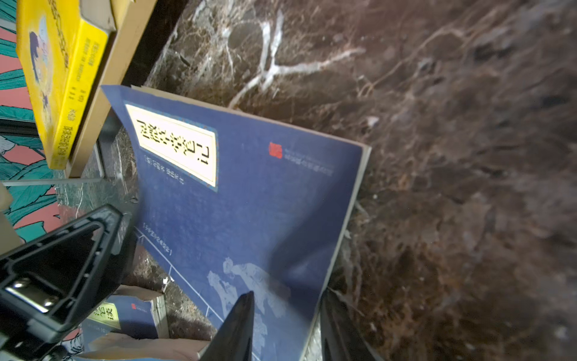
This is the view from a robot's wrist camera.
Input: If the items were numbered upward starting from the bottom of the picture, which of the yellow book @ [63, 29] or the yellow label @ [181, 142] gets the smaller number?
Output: the yellow label
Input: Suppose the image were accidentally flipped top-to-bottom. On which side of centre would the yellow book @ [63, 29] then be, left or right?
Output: left
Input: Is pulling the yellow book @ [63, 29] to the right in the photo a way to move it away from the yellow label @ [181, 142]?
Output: no
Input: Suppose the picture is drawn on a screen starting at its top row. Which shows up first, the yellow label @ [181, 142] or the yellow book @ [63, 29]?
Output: the yellow book
